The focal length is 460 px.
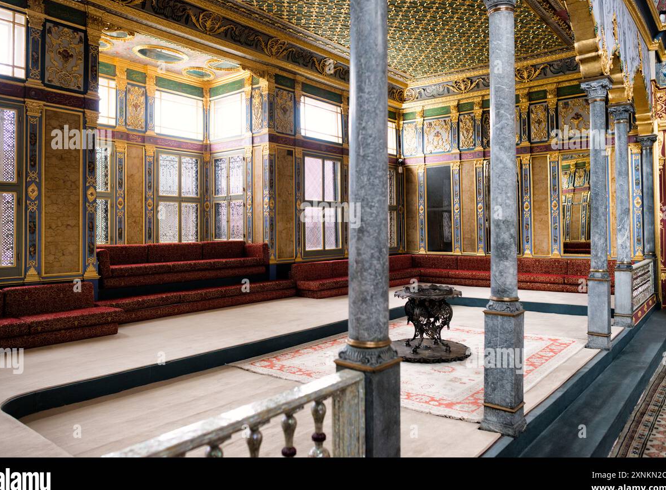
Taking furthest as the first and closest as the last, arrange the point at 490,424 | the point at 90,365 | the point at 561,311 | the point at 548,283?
the point at 548,283, the point at 561,311, the point at 90,365, the point at 490,424

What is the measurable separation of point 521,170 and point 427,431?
31.5ft

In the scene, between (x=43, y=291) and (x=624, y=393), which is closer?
(x=624, y=393)

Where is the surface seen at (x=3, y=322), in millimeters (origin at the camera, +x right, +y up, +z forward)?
(-3920, -916, 5510)

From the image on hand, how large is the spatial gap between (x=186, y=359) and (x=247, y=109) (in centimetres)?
656

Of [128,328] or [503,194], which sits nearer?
[503,194]

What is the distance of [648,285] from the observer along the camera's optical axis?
8.77 metres

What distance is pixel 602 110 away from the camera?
6.11 m

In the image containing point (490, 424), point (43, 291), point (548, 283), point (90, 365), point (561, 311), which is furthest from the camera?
point (548, 283)

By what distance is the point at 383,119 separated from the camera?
8.22ft

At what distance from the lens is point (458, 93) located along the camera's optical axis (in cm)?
1264

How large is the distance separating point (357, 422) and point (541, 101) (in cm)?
1140

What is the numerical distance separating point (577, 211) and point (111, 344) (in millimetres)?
10431

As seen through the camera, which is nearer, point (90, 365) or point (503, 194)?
point (503, 194)

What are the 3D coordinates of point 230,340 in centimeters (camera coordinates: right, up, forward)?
(-131, -122, 596)

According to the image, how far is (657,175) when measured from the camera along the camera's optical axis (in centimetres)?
961

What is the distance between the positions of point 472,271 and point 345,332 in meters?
5.73

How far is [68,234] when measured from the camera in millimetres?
6606

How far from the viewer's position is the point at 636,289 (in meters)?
7.65

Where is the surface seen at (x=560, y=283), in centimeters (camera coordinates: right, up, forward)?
(513, -86, 1050)

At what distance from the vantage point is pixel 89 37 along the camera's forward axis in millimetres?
6781

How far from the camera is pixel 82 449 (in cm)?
336

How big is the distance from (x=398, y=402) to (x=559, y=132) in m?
10.7
